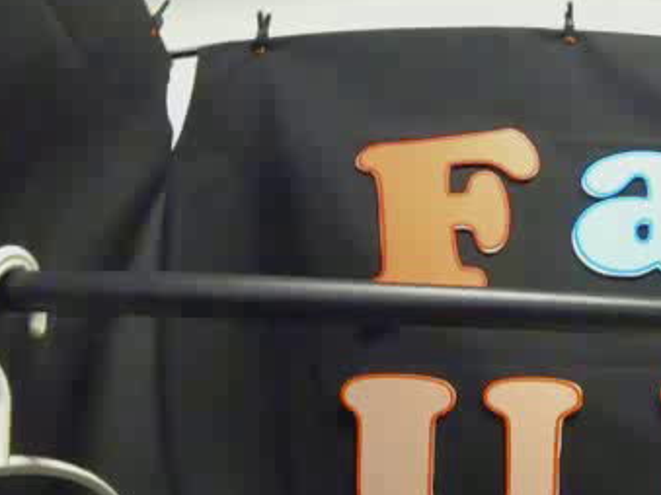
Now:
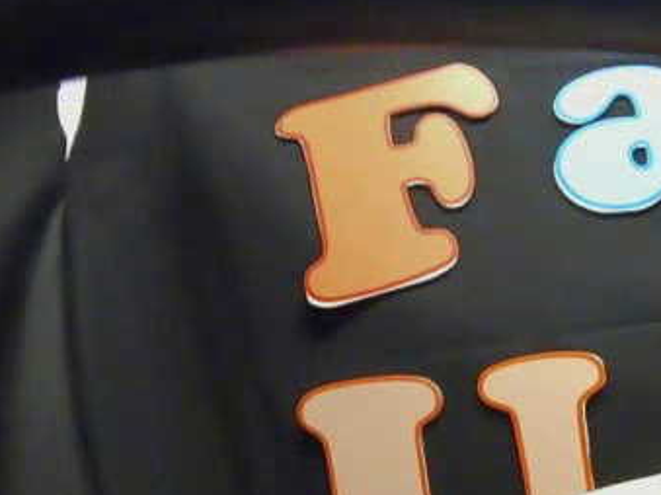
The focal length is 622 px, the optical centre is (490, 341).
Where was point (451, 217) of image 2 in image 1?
[486, 259]
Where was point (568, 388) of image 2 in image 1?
[551, 407]
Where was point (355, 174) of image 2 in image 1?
[415, 211]
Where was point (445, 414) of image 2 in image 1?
[455, 412]
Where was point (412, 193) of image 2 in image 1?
[458, 235]
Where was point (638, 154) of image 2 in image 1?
[642, 230]
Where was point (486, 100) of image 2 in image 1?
[529, 165]
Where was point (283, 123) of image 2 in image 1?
[363, 157]
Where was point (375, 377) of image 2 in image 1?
[406, 374]
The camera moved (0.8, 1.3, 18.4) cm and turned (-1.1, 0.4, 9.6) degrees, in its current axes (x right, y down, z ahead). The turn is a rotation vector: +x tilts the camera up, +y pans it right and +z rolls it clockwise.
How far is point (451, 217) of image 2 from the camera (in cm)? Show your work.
Same point in image 1: (486, 259)
Lens distortion: too large to triangulate
Estimated depth ≈ 66.0 cm
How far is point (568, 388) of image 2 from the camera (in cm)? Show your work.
Same point in image 1: (551, 407)
Lens distortion: too large to triangulate
Estimated depth ≈ 57.9 cm
